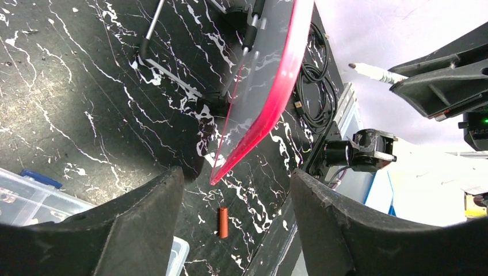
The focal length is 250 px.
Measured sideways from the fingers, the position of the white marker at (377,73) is 12.0 cm right.
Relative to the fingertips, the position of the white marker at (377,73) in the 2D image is higher.
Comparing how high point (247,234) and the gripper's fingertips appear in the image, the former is lower.
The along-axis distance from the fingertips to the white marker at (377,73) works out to 9.7 cm.
